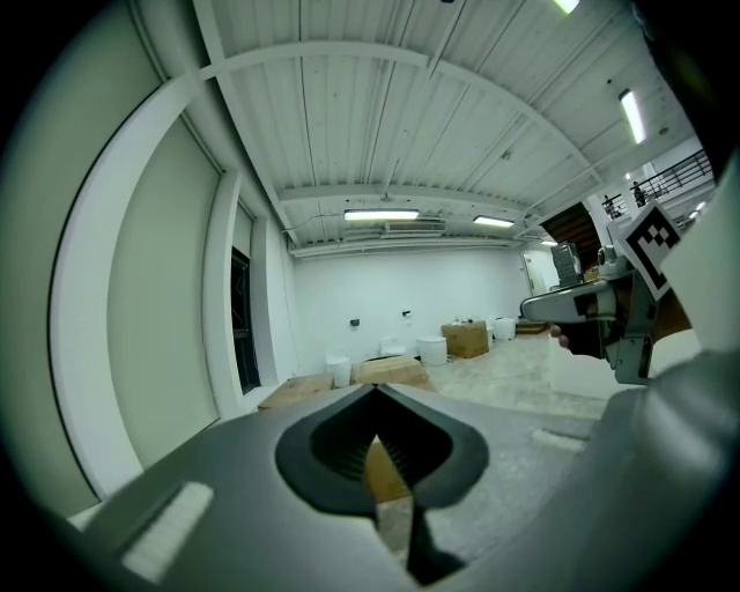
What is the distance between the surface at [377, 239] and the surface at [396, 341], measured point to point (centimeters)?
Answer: roughly 187.8 centimeters
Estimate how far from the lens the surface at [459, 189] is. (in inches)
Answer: roughly 89.1 inches
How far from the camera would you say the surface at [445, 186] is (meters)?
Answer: roughly 2.208 meters
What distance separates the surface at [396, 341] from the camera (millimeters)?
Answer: roughly 3059 millimeters
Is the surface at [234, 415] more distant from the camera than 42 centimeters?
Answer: yep
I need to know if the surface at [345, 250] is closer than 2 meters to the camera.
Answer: nope
